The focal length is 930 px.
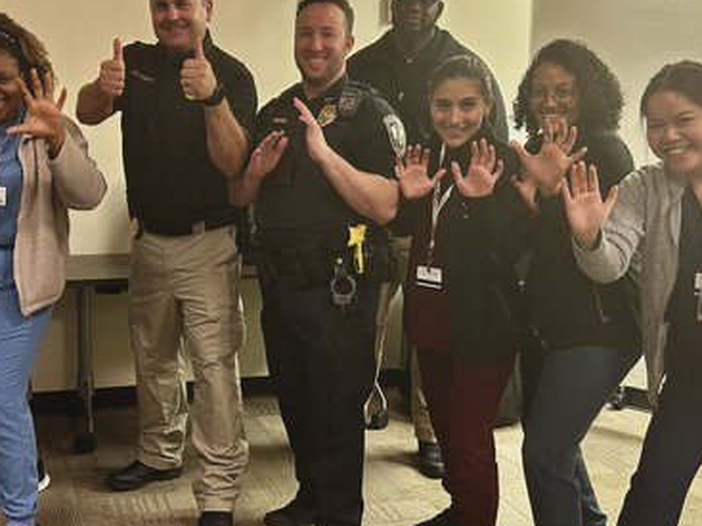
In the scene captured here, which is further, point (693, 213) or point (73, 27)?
point (73, 27)

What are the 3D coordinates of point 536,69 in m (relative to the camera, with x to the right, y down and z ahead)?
(0.48, -0.50, 2.50)

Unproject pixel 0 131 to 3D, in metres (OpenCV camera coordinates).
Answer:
(-0.96, -0.36, 2.48)

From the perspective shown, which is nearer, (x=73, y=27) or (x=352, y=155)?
(x=352, y=155)

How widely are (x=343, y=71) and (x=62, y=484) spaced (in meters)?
1.83

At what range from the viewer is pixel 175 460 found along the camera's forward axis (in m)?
3.42

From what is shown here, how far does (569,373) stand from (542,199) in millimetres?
435

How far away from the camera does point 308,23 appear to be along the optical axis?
2551 millimetres

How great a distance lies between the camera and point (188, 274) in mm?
2951

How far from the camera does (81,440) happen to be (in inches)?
144

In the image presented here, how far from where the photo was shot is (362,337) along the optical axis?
2639 mm

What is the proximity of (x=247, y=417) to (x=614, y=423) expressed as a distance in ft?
5.36

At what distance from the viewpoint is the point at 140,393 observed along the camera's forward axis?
3.34 m

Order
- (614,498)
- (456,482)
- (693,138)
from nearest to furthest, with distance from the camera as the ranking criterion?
(693,138)
(456,482)
(614,498)

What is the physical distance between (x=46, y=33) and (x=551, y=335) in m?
2.62

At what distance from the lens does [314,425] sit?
2.69m

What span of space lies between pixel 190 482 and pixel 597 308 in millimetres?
1743

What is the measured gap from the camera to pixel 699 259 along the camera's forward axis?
2.24 m

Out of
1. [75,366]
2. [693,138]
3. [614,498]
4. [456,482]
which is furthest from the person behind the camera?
[75,366]

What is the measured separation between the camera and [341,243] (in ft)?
8.44

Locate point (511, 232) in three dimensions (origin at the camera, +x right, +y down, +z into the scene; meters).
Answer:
(0.40, -0.08, 2.44)

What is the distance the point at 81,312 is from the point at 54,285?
1.25 metres
